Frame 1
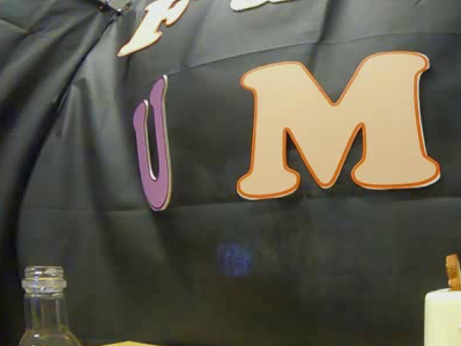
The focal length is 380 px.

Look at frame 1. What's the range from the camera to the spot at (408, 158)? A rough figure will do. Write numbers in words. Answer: Fifty-seven centimetres.
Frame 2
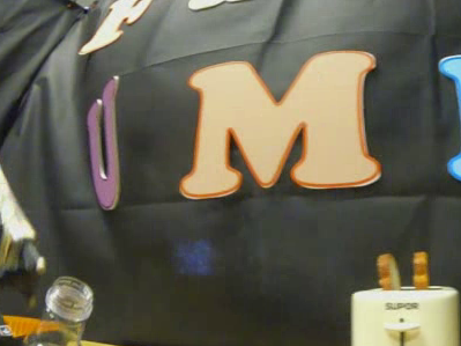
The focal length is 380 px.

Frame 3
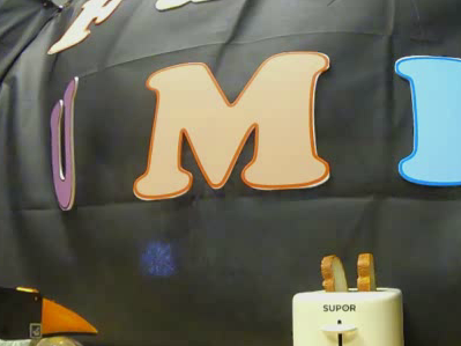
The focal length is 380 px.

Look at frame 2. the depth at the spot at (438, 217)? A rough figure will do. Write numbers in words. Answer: Fifty-three centimetres.
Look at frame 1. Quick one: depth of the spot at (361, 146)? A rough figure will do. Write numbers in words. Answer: Sixty-two centimetres.
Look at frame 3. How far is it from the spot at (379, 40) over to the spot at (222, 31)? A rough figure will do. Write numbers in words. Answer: Thirty-four centimetres.
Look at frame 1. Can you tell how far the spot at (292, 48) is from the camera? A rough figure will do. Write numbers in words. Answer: Seventy-seven centimetres.
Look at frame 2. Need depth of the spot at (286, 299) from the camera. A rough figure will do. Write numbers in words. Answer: Sixty-one centimetres.
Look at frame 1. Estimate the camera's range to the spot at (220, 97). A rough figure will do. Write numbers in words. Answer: Eighty-two centimetres.
